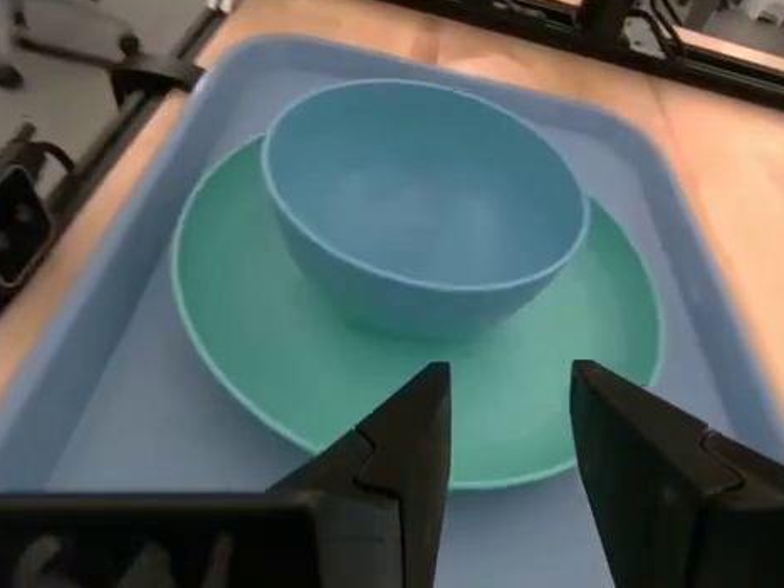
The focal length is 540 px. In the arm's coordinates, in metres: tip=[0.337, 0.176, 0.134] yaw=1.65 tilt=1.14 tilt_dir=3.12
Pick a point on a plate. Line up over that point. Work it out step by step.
Plate: pixel (271, 370)
Where the gripper would land: (406, 583)
Gap right in the image ≈ -0.068 m
Gap up in the image ≈ 0.077 m
Image right, in the arm's axes = (cos(yaw), sin(yaw)) = (cos(1.65), sin(1.65)) = (-0.079, 0.997)
Image up, in the arm's axes = (-sin(yaw), cos(yaw)) = (-0.997, -0.079)
Move = gap right * image right + gap up * image up = -0.068 * (-0.079, 0.997) + 0.077 * (-0.997, -0.079) = (-0.071, -0.074) m
New position = tip + move = (0.337, 0.176) + (-0.071, -0.074) = (0.266, 0.102) m
Distance to move = sqrt((-0.071)^2 + (-0.074)^2) = 0.103 m
Lined up already (within 0.02 m)? 0.103 >= 0.02, so no
